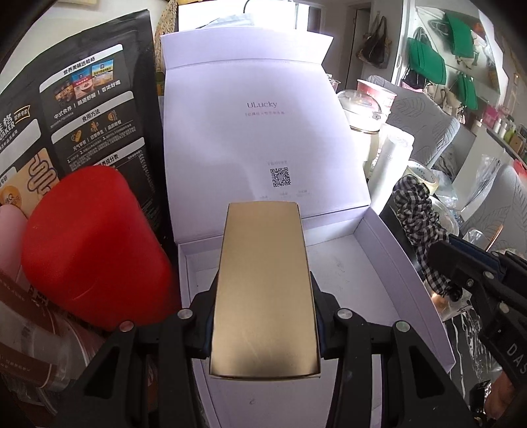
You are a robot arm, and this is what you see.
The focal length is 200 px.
### How wide must the gripper open to fit around the gold carton at <263, 290>?
a. 2.2 centimetres
b. 4.3 centimetres
b

### Any idea how far the gold carton at <263, 290> is from the red rounded container at <96, 244>?
a. 15.3 centimetres
b. 4.9 centimetres
c. 27.0 centimetres
d. 8.7 centimetres
d

